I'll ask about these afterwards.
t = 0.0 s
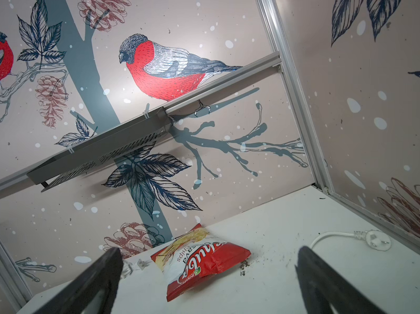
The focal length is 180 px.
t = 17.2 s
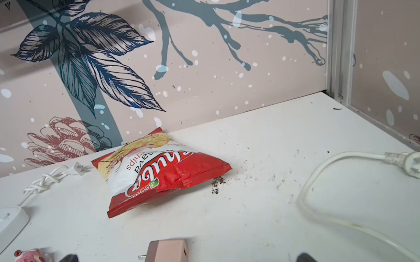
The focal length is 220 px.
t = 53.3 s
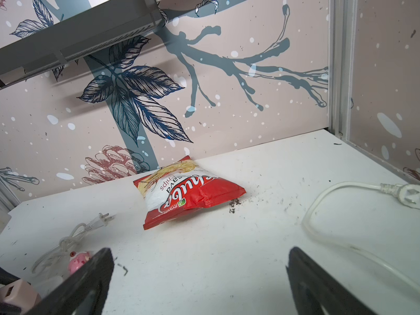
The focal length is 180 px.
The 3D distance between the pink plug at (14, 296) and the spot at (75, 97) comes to 504 mm.
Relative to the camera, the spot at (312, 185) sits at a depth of 353 mm.
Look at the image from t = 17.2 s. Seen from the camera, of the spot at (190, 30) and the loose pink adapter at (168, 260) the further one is the spot at (190, 30).
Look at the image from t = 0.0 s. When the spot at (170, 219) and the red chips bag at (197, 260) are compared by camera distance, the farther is the spot at (170, 219).
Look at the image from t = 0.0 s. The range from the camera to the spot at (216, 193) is 656 mm.
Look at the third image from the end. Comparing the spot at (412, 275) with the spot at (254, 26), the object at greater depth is the spot at (254, 26).
